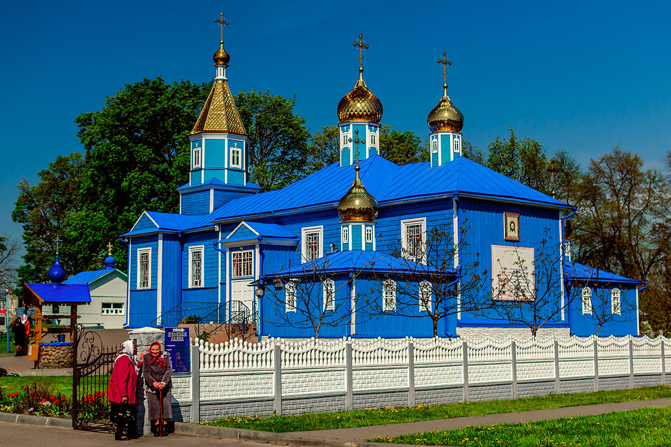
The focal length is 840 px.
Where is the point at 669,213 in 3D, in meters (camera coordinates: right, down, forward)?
(18.03, -0.53, 45.31)

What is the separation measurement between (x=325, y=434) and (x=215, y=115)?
1204 inches

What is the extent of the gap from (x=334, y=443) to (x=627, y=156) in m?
39.2

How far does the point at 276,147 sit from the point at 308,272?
90.2ft

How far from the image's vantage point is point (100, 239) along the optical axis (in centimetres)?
4838

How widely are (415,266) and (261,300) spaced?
23.0ft

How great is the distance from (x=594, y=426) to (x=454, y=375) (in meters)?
4.79

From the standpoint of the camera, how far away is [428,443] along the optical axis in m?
11.4

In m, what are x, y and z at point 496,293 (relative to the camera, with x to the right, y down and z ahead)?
(5.40, 2.34, 28.22)

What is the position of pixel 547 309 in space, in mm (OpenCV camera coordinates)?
(7592, 3079, 30125)

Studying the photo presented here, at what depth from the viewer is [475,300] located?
90.2 feet

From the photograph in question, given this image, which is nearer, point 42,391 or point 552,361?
point 42,391

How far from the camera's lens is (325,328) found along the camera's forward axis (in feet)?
89.0

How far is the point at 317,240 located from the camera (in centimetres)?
3194

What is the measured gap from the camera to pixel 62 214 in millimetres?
62781

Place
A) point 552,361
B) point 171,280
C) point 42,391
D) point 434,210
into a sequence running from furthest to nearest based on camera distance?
point 171,280 → point 434,210 → point 552,361 → point 42,391

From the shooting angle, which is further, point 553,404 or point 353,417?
point 553,404

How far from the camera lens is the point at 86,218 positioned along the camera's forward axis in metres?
49.0

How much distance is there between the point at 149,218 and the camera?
125 feet

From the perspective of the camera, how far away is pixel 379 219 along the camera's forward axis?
30375mm

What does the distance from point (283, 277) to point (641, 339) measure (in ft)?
39.2

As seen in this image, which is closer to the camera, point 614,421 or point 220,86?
point 614,421

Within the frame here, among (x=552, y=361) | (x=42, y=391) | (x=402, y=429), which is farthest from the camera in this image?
(x=552, y=361)
